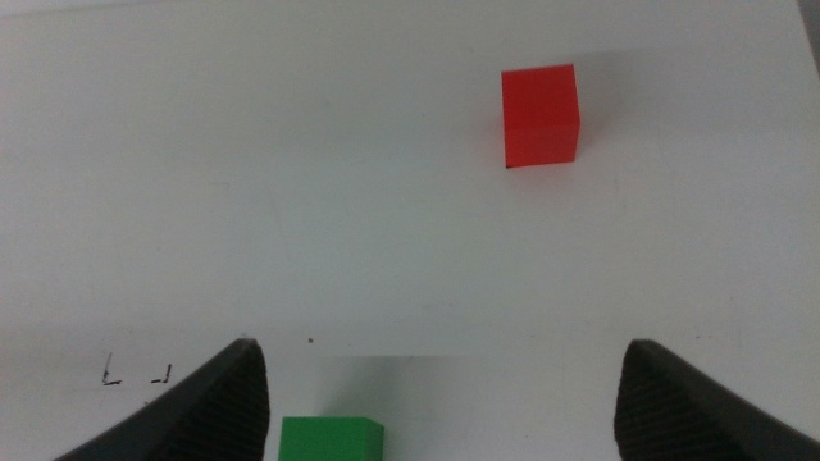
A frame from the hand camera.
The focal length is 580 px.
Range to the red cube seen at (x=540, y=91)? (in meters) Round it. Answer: 0.40 meters.
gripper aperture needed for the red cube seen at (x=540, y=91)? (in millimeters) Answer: 50 millimeters.
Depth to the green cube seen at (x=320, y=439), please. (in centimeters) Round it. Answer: 33 centimeters.
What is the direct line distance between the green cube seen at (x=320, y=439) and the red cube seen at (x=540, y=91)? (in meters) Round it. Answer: 0.27 meters.
